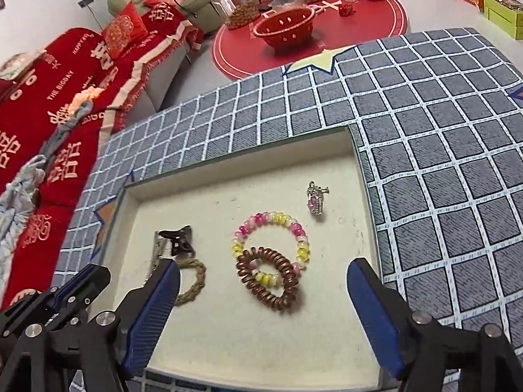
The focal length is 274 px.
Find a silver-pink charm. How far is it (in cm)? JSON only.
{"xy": [318, 198], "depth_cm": 23.0}
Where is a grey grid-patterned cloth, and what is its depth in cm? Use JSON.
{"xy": [470, 177], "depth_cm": 18.8}
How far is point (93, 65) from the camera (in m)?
1.603
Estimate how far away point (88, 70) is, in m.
1.566
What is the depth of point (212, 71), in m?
1.813
